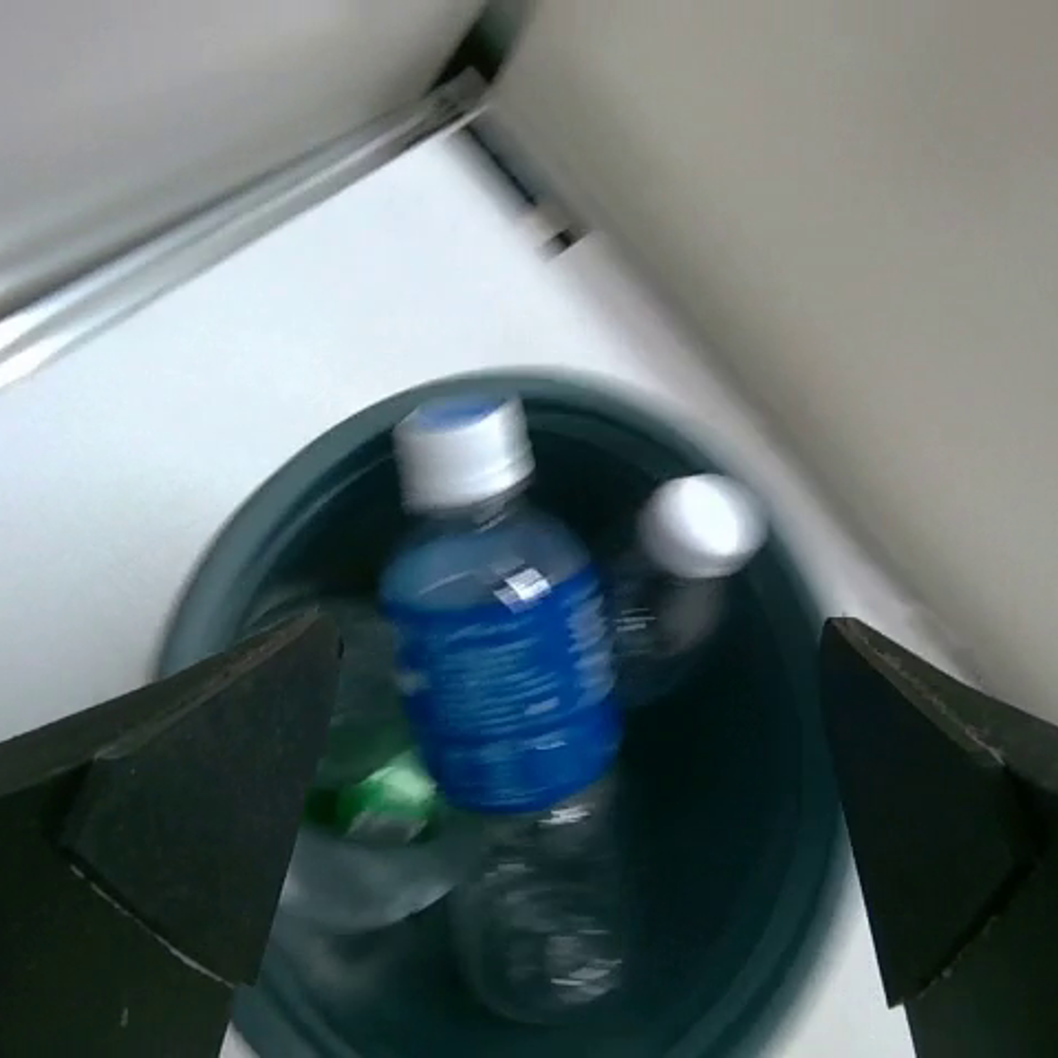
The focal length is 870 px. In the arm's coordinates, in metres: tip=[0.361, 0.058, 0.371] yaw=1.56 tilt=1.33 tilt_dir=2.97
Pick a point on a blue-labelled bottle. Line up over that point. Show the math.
Blue-labelled bottle: at (492, 594)
Where the gripper would land: (214, 801)
Offset right in the picture ~ 0.026 m
Offset up in the picture ~ 0.038 m
Picture right, in the arm's axes = (cos(yaw), sin(yaw)) = (cos(1.56), sin(1.56)) = (0.011, 1.000)
Picture up, in the arm's axes = (-sin(yaw), cos(yaw)) = (-1.000, 0.011)
Move = offset right * picture right + offset up * picture up = 0.026 * (0.011, 1.000) + 0.038 * (-1.000, 0.011) = (-0.038, 0.026) m
Goal = tip + move = (0.361, 0.058) + (-0.038, 0.026) = (0.323, 0.084) m
Distance to move = sqrt((-0.038)**2 + 0.026**2) = 0.046 m
Lined up to begin with (within 0.02 m)? 0.046 >= 0.02, so no
